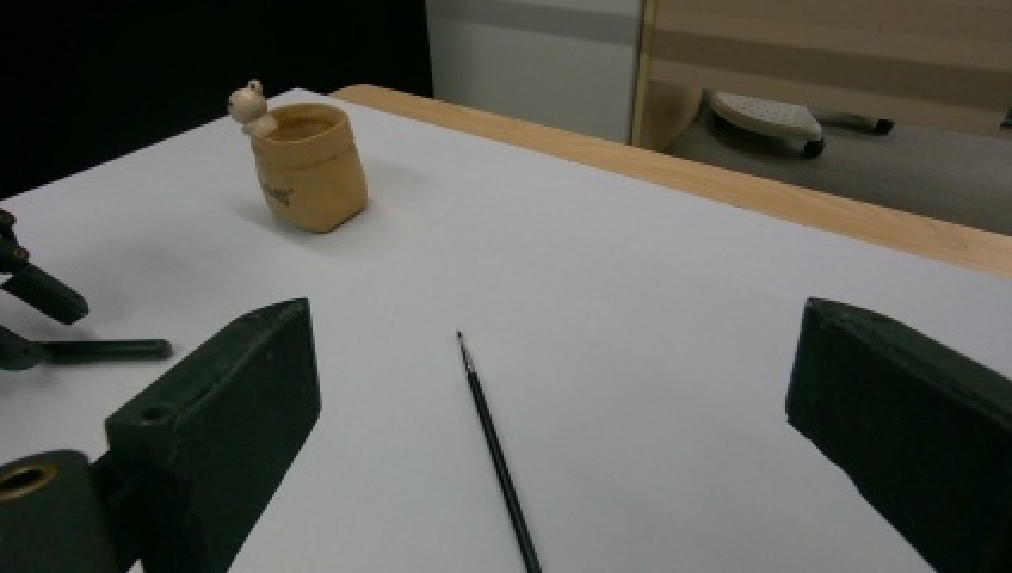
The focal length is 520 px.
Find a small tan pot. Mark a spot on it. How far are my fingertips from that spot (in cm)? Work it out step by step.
Where the fingertips would meet: pixel (546, 316), depth ≈ 11.2 cm
Small tan pot: pixel (311, 173), depth ≈ 37.6 cm
Ahead = object depth - fingertip depth = 37.6 - 11.2 = 26.4 cm
Right of the fingertips ≈ -14.9 cm
Down from the fingertips ≈ -8.9 cm
Distance = √(ahead² + right² + down²) = √(26.4² + (-14.9)² + (-8.9)²) = 31.6 cm
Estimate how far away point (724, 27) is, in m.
1.281
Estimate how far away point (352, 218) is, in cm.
42.2
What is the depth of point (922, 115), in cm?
115.0
